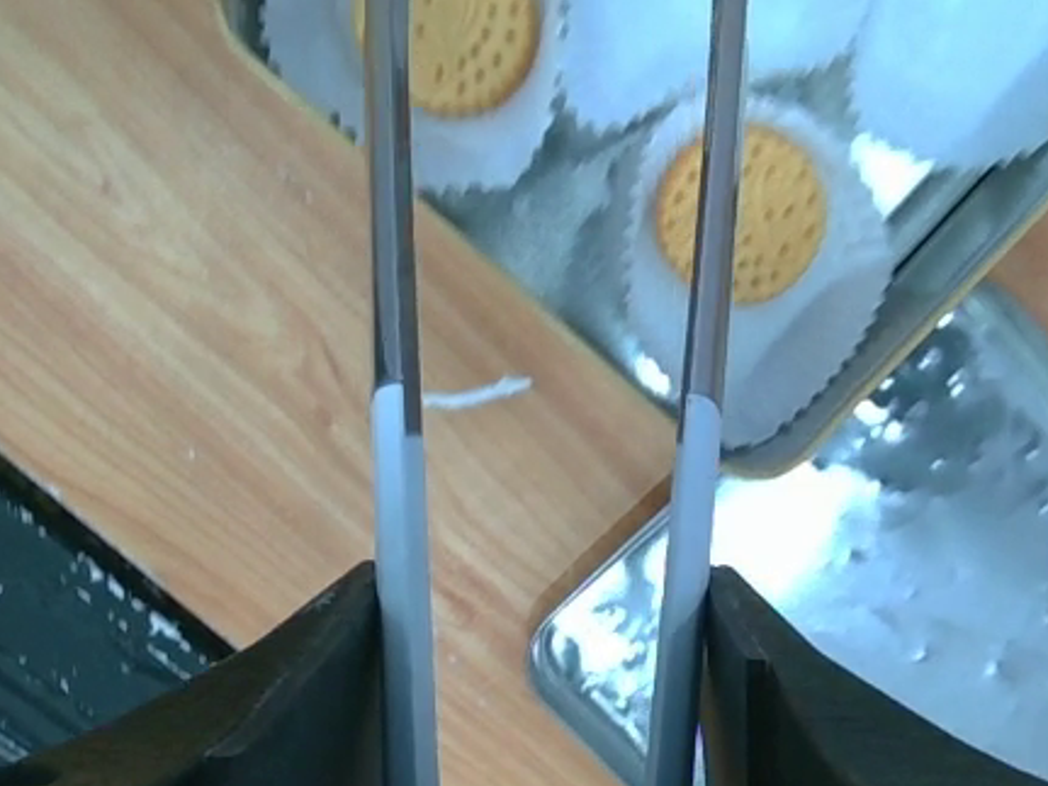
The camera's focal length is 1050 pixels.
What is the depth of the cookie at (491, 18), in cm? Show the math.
Actual size ≈ 3.4 cm
Edges: (413, 17), (542, 20)
Apparent size = √((542 - 413)² + (20 - 17)²) = 129 px
Depth = focal length × actual size / apparent size = 1050 × 3.4 / 129 = 27.7 cm
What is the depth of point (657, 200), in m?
0.28
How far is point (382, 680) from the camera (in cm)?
13.0
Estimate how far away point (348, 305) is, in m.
0.30
